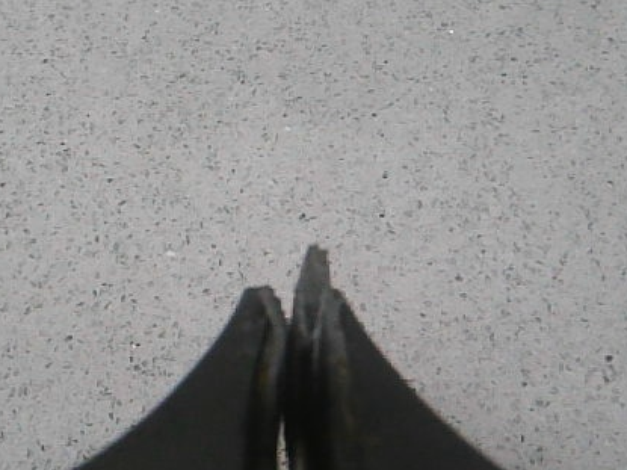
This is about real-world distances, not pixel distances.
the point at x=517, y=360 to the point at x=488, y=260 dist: 0.041 m
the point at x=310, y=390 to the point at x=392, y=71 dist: 0.262 m
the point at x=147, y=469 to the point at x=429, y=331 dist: 0.226 m
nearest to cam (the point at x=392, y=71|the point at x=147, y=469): The point at x=147, y=469
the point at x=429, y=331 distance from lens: 0.287 m
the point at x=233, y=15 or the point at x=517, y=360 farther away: The point at x=233, y=15
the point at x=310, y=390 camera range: 0.108 m
